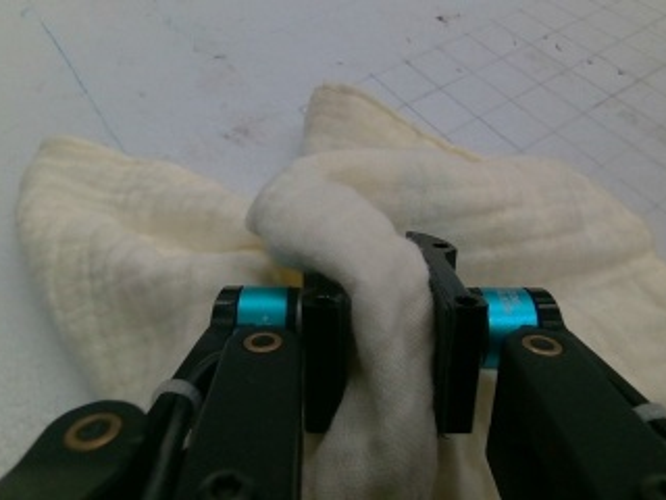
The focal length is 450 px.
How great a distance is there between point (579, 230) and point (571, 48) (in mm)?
130

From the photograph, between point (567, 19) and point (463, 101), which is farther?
point (567, 19)

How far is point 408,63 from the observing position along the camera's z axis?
21.2cm

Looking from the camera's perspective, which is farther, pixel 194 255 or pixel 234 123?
pixel 234 123

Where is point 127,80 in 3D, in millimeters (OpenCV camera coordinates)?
(-94, -78, 205)

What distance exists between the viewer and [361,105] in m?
0.177

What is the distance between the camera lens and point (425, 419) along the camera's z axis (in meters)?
0.083

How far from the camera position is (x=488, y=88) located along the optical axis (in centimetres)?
20.2

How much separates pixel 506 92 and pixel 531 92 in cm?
1.1

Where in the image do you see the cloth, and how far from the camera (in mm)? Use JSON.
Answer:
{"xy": [533, 223], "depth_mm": 134}

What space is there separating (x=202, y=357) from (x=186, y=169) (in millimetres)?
105

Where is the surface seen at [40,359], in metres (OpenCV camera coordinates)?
(-0.087, 0.032, 0.133)

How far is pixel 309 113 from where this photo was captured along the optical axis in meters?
0.183

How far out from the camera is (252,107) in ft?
0.638

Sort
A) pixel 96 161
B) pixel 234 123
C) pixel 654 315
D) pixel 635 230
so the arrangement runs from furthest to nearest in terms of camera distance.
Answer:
1. pixel 234 123
2. pixel 96 161
3. pixel 635 230
4. pixel 654 315

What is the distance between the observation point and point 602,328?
0.118 metres

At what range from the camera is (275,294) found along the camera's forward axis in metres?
0.086
